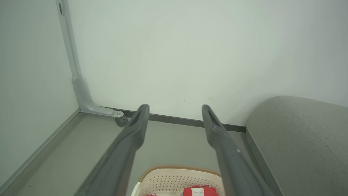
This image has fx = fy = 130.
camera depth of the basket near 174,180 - 471 millimeters
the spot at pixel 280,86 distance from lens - 644 millimeters
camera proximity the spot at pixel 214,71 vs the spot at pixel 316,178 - The spot at pixel 316,178
